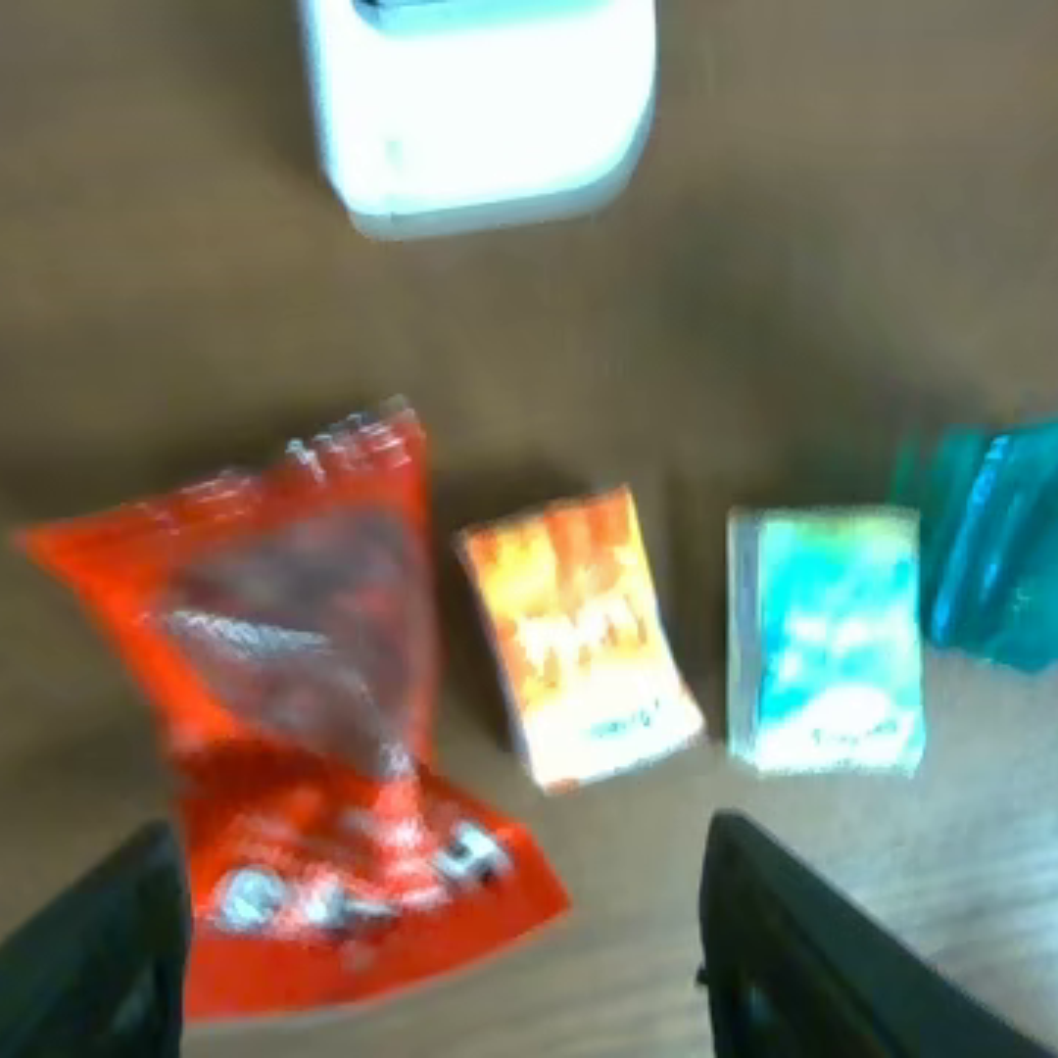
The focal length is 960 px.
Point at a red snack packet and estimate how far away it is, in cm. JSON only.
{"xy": [251, 577], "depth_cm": 24.6}
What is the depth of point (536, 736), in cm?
26.0
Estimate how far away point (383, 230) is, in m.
0.293
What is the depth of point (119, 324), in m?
0.284
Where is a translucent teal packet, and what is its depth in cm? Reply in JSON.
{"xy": [824, 562], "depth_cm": 27.2}
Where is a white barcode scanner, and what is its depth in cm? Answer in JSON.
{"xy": [480, 92], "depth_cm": 24.1}
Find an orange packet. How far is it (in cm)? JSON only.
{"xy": [556, 568], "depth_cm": 26.2}
